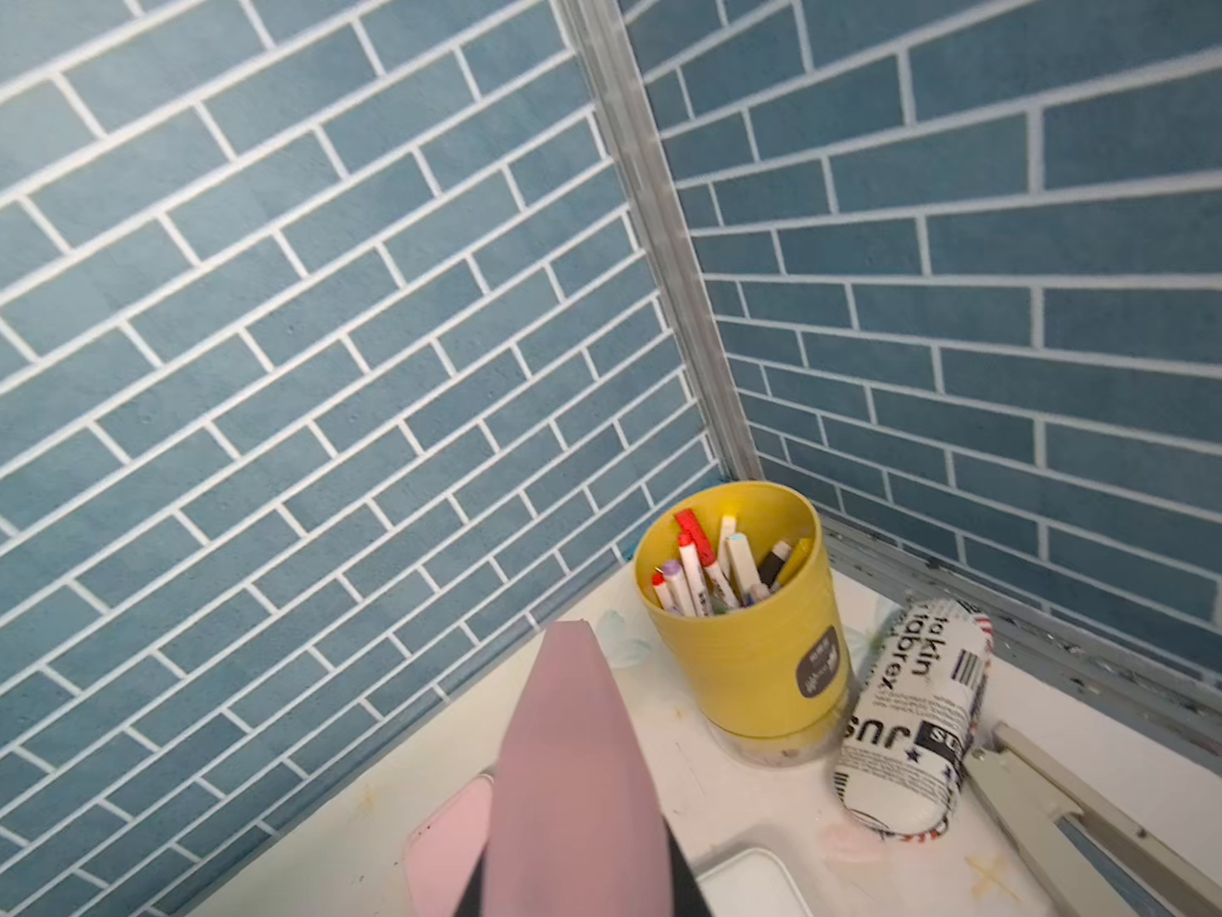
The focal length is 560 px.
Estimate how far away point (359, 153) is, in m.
0.432
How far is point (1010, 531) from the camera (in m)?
0.417
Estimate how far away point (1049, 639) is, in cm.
40.9
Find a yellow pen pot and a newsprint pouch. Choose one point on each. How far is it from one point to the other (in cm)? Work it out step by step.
Yellow pen pot: pixel (746, 653), depth ~ 32.1 cm
Newsprint pouch: pixel (912, 715), depth ~ 34.4 cm
Gap across the image ~ 11.7 cm
Depth gap = 34.4 - 32.1 = 2.3 cm
Straight-line distance = sqrt(gap across the image**2 + depth gap**2) = sqrt(11.7**2 + 2.3**2) = 11.9 cm
